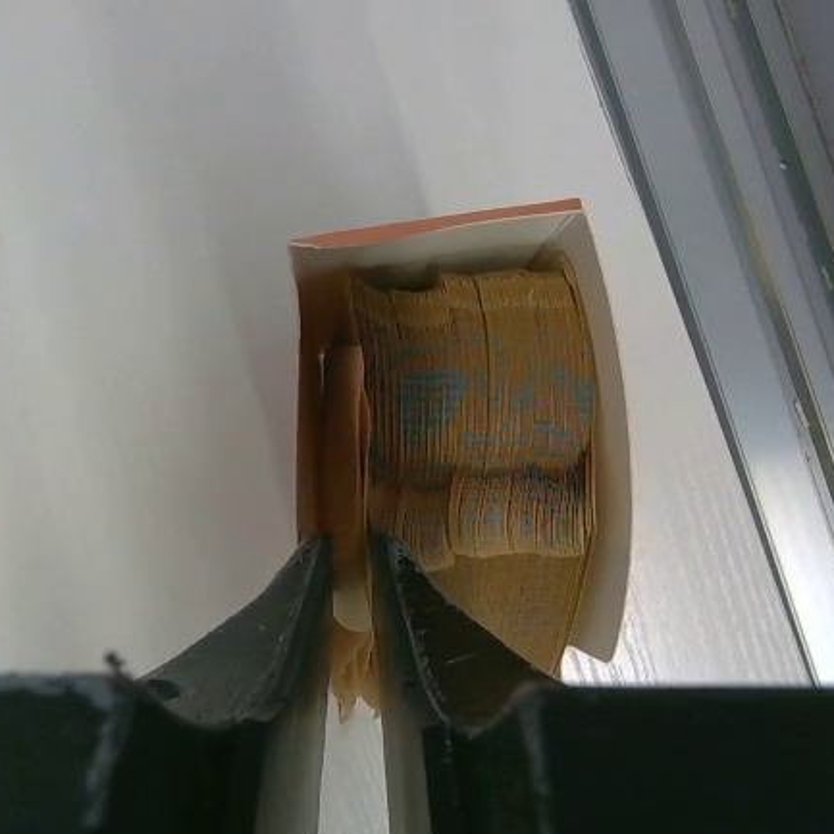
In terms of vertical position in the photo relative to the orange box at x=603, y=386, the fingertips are further down.
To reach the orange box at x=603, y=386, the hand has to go right.
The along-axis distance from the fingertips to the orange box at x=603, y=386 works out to 2.0 centimeters.
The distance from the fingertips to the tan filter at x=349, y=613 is 1.3 centimeters.
